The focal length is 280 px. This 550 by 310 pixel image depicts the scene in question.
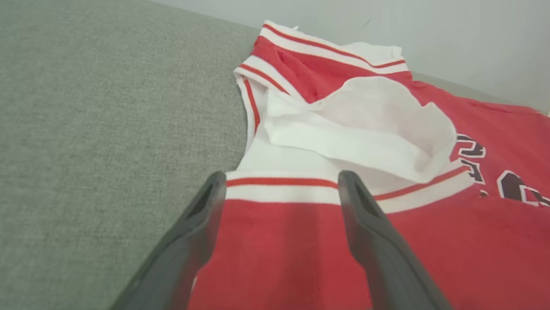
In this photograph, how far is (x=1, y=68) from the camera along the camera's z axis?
0.526 feet

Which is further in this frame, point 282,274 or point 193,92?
point 193,92

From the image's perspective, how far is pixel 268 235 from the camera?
128 millimetres

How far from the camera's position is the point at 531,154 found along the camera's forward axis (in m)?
0.274

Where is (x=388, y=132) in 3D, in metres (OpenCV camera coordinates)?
(0.072, -0.014, 0.177)

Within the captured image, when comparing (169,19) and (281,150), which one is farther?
(169,19)

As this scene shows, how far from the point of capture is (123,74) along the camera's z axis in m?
0.183

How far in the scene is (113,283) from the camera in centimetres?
10.4

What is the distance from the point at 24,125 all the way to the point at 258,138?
11.9 centimetres

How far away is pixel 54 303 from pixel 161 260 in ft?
0.207

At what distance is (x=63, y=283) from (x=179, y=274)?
0.065 metres

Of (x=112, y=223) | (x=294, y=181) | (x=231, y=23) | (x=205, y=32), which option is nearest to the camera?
(x=112, y=223)

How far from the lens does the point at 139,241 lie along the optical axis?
11.6cm

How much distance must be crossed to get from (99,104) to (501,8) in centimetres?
66.2

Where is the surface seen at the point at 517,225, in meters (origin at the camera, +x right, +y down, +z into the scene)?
(0.163, 0.047, 0.177)

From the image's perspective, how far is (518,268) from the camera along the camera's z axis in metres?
0.160

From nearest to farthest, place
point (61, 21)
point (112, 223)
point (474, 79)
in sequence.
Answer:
point (112, 223) < point (61, 21) < point (474, 79)

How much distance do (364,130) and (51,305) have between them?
0.555 feet

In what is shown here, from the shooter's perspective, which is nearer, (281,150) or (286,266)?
(286,266)

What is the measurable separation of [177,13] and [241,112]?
0.531 feet

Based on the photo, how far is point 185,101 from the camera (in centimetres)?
18.0

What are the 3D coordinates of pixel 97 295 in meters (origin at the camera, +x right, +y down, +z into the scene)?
(-0.066, 0.052, 0.100)

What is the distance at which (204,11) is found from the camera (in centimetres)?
44.9
